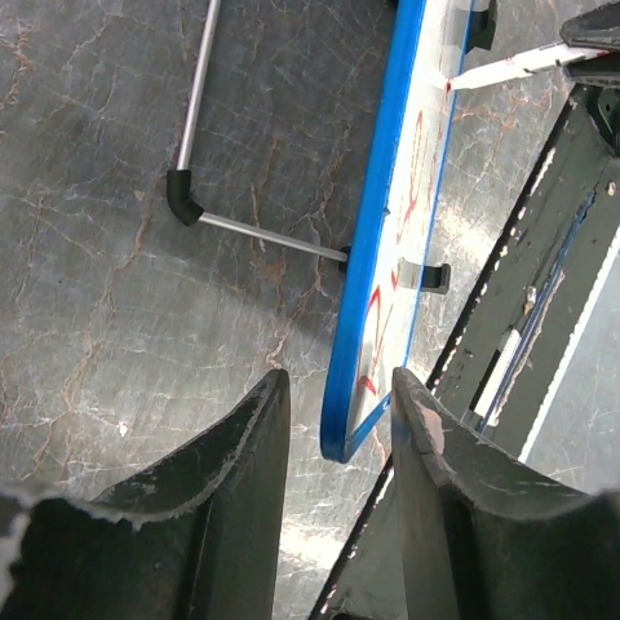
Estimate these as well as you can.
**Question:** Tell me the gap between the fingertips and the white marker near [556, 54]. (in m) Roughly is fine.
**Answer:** 0.17

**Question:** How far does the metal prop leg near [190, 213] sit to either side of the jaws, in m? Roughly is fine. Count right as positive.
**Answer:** -0.07

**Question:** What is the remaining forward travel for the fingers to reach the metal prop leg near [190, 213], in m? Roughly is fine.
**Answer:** 0.12

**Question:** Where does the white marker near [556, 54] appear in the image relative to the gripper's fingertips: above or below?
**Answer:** above

